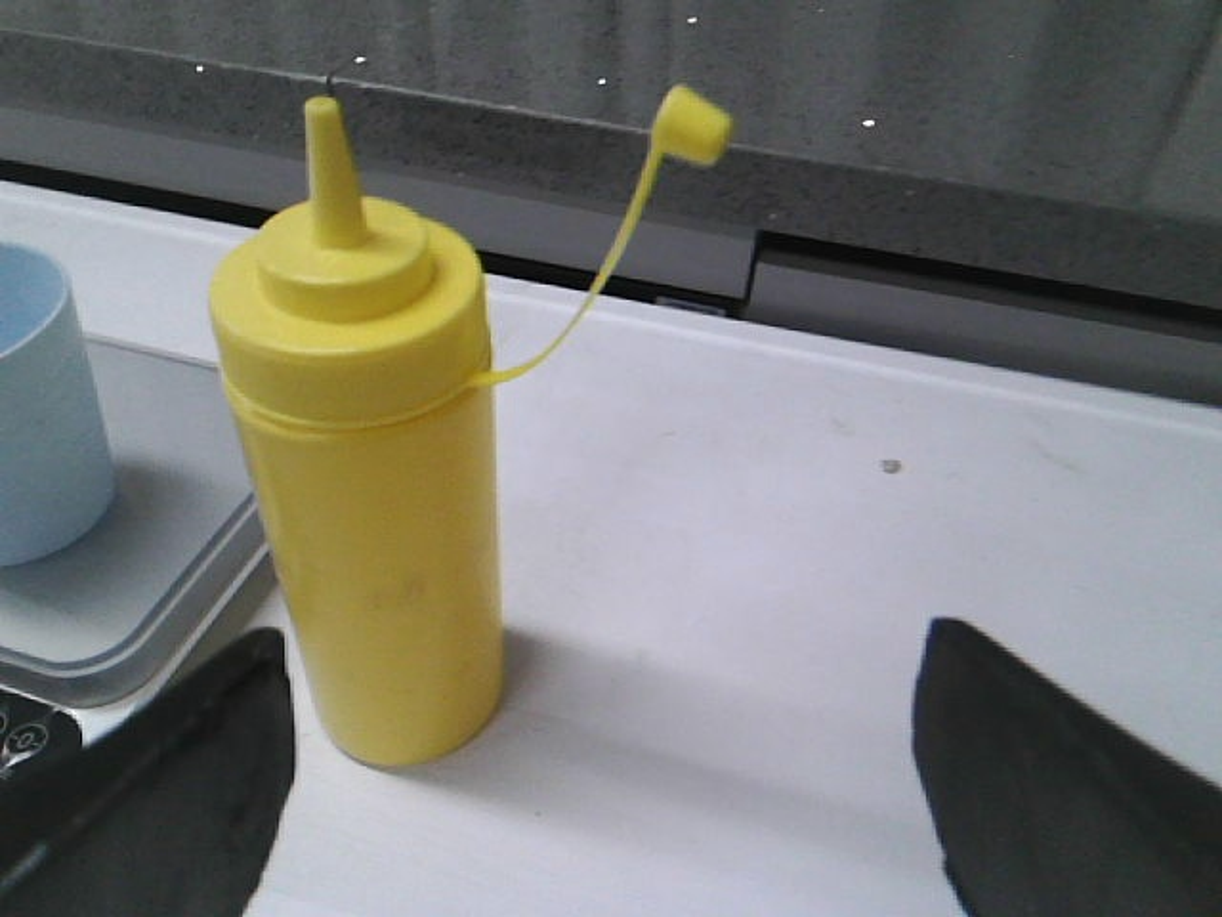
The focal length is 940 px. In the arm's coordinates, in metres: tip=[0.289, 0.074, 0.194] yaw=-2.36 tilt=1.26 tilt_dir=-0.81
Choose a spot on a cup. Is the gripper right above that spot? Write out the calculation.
Cup: pixel (58, 469)
Going straight down, the gripper lands: below the image
Error right in the image ≈ -0.167 m
Error up in the image ≈ 0.150 m
Image right, in the arm's axes = (cos(yaw), sin(yaw)) = (cos(-2.36), sin(-2.36)) = (-0.710, -0.704)
Image up, in the arm's axes = (-sin(yaw), cos(yaw)) = (0.704, -0.710)
Move = error right × image right + error up × image up = -0.167 × (-0.710, -0.704) + 0.150 × (0.704, -0.710) = (0.224, 0.011) m
Goal = tip + move = (0.289, 0.074) + (0.224, 0.011) = (0.513, 0.085) m
Length of the move = √(0.224² + 0.011²) = 0.224 m
Lined up (within 0.02 m)? 0.224 ≥ 0.02, so no
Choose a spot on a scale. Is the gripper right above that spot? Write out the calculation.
Scale: pixel (104, 616)
Going straight down, the gripper lands: below the image
Error right in the image ≈ -0.155 m
Error up in the image ≈ 0.126 m
Image right, in the arm's axes = (cos(yaw), sin(yaw)) = (cos(-2.36), sin(-2.36)) = (-0.710, -0.704)
Image up, in the arm's axes = (-sin(yaw), cos(yaw)) = (0.704, -0.710)
Move = error right × image right + error up × image up = -0.155 × (-0.710, -0.704) + 0.126 × (0.704, -0.710) = (0.199, 0.020) m
Goal = tip + move = (0.289, 0.074) + (0.199, 0.020) = (0.488, 0.094) m
Length of the move = √(0.199² + 0.020²) = 0.200 m
Lined up (within 0.02 m)? 0.200 ≥ 0.02, so no
